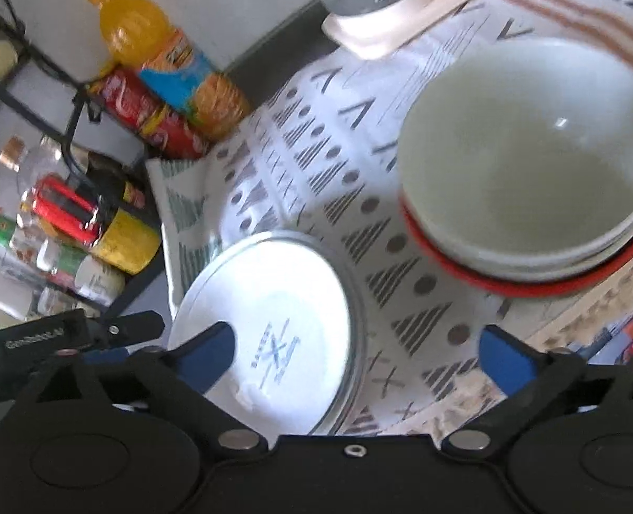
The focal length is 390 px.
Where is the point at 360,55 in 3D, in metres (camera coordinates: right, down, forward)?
(0.049, -0.240, 0.422)

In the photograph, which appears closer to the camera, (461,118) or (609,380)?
(609,380)

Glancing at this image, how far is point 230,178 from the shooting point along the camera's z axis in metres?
0.472

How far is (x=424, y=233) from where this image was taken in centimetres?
20.9

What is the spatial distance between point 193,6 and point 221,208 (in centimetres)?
29.2

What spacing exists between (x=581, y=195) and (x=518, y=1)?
31.3cm

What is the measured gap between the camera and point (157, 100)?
0.477 metres

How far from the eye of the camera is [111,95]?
432 millimetres

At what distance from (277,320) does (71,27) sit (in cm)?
47.0

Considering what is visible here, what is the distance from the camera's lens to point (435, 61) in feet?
1.198

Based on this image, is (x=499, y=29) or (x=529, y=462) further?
(x=499, y=29)

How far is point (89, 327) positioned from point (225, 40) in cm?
46.8

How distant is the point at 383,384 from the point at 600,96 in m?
0.236

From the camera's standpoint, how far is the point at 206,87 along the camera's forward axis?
0.456 m

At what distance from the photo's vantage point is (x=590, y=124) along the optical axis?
0.586 ft

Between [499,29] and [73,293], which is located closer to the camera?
[499,29]

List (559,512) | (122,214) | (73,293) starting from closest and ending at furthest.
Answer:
1. (559,512)
2. (122,214)
3. (73,293)

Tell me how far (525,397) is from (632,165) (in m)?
0.165

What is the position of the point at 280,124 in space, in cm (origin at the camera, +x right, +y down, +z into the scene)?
(-4.7, -16.2, 46.3)

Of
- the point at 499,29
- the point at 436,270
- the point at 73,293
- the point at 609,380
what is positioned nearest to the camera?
the point at 609,380

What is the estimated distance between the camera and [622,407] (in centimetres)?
5.3

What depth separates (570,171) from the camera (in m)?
0.197

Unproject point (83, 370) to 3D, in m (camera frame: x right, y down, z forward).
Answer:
(-0.054, 0.027, 0.076)
